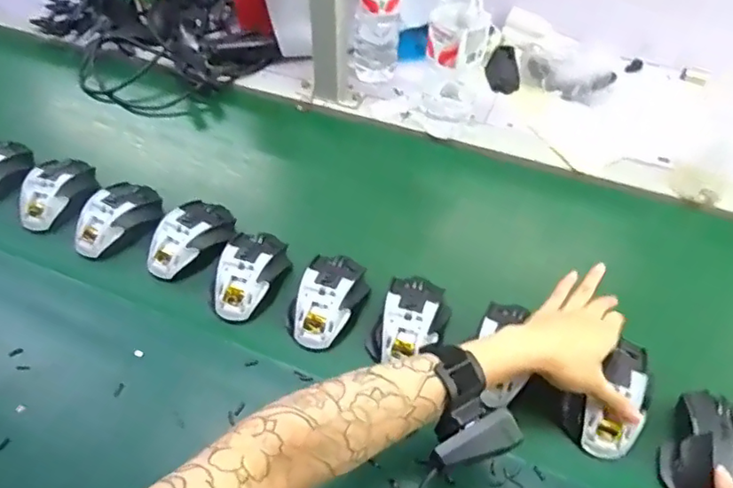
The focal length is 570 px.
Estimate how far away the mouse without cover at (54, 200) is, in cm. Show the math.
Opposite edges: (22, 227), (89, 164)
Physical size: about 11.7 cm
Size in pixels = sqrt((89 - 22)^2 + (227 - 164)^2) = 92 px
Depth = focal length * physical size / size in pixels = 570 * 11.7 / 92 = 72.5 cm
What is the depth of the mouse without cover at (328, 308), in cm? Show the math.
Opposite edges: (353, 260), (296, 342)
Physical size: about 10.7 cm
Size in pixels = sqrt((353 - 296)^2 + (342 - 260)^2) = 100 px
Depth = focal length * physical size / size in pixels = 570 * 10.7 / 100 = 61.0 cm
